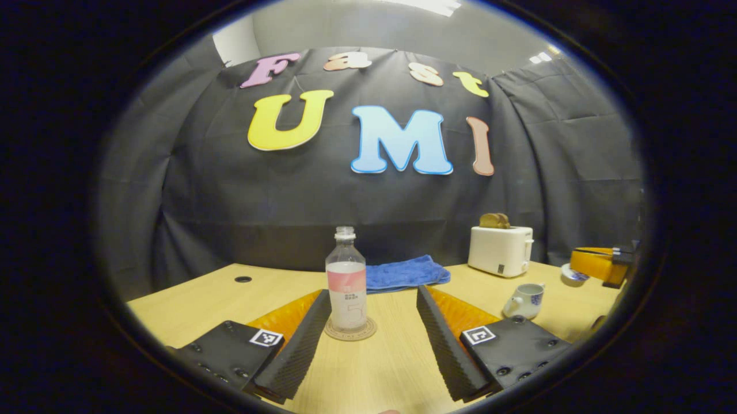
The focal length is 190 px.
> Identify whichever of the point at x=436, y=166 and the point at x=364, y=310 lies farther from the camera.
The point at x=436, y=166
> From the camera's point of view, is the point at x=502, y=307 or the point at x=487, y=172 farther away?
The point at x=487, y=172
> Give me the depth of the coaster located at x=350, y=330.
About 25.7 centimeters
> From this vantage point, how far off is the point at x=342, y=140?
About 61.2 centimeters
